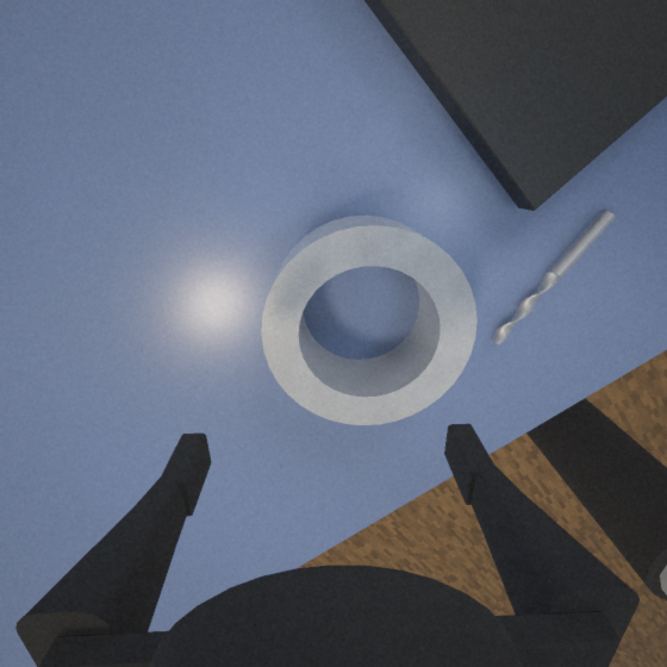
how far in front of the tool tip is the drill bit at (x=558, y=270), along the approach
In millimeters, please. ~118 millimeters
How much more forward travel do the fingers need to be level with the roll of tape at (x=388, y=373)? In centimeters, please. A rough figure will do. ~10 centimeters
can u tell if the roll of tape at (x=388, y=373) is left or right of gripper Right
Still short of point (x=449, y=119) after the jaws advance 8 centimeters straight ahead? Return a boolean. True
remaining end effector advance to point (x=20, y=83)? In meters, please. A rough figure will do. ~0.13 meters
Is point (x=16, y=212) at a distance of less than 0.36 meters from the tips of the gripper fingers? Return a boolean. True
